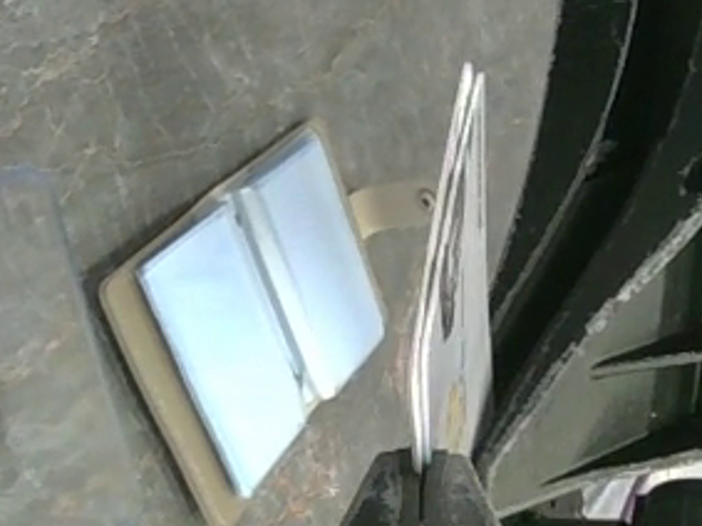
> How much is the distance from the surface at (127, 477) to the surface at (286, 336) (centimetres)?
Around 8.9 cm, point to point.
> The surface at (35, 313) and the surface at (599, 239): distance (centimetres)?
Around 19.2 cm.
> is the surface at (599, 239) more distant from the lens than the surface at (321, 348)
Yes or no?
no
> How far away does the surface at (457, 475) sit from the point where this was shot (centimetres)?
I'd estimate 12.8 cm.
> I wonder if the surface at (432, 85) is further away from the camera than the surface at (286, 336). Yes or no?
yes
